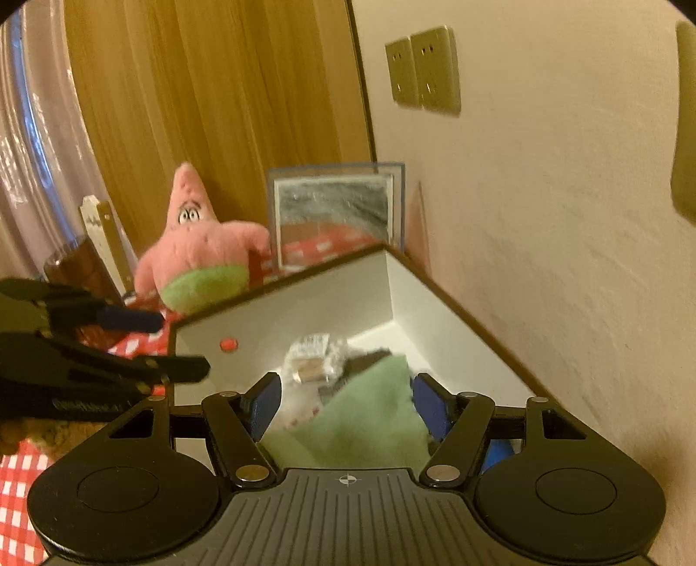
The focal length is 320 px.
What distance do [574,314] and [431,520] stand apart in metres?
0.202

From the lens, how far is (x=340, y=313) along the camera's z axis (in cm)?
36.8

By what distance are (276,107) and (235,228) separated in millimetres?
214

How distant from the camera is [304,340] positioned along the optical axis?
361 millimetres

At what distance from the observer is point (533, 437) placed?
6.4cm

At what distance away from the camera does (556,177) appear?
167 mm

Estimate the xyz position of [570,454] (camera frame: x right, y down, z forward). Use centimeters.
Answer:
(5.0, 3.4, 5.4)

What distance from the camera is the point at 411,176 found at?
1.383 feet

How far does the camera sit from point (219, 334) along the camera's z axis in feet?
1.054

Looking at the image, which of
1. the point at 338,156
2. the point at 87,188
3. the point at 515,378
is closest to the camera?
the point at 515,378

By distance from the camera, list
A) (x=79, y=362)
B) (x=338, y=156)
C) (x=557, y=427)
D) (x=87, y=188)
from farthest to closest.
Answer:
(x=87, y=188) > (x=338, y=156) > (x=79, y=362) > (x=557, y=427)

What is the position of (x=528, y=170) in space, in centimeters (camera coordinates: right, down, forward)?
(12.9, -9.2, 19.2)

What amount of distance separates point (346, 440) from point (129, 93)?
0.601 meters

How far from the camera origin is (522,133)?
18.4 centimetres

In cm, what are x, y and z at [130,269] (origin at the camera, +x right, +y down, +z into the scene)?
(-67.6, -9.8, 84.8)

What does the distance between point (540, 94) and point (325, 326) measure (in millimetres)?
310

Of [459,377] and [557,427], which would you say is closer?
[557,427]

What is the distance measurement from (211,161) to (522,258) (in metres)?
0.495

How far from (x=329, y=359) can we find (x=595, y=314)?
245mm

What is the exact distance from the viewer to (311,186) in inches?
17.23

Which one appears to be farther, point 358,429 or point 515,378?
point 358,429

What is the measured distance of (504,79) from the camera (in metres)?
0.174

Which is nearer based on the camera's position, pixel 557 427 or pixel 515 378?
pixel 557 427
